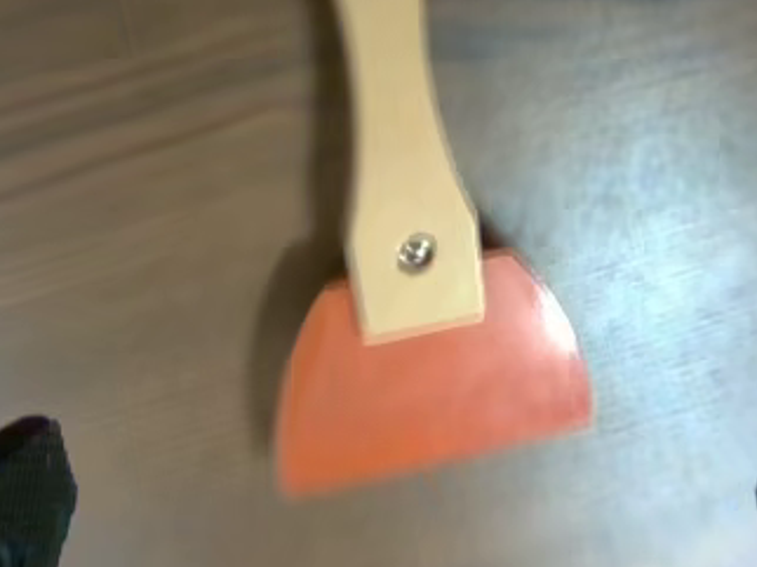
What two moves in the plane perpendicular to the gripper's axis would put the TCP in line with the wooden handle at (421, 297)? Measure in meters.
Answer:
0.002 meters to the right; 0.043 meters down
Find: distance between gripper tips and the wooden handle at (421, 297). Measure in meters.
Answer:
0.111 meters
